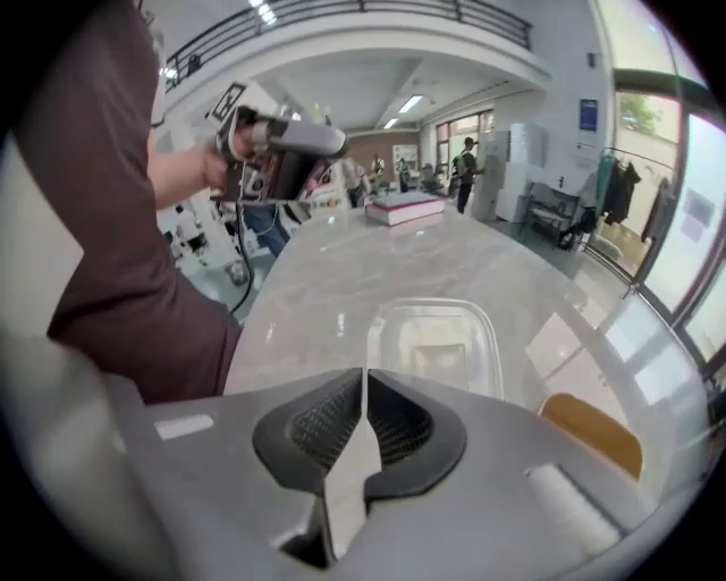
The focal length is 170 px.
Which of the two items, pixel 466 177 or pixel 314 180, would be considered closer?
pixel 314 180

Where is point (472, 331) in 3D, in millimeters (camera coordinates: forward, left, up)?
(219, -153, -68)

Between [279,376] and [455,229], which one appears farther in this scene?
[455,229]

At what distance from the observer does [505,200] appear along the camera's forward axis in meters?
2.256

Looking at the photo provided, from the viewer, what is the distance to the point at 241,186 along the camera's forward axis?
0.169 m

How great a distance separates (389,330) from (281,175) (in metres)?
0.256

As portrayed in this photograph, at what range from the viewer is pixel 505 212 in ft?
7.682

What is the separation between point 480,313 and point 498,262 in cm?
17.7

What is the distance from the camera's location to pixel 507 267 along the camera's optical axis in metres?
0.312

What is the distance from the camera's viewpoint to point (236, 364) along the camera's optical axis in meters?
0.216

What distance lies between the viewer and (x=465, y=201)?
291.9 centimetres

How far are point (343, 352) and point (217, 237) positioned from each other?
301.4cm

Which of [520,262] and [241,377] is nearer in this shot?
[241,377]

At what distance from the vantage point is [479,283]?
288 millimetres

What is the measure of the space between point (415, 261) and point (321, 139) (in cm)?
29.2

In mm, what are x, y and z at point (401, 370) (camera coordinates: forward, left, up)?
(200, -43, -108)

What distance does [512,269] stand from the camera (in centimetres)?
30.4
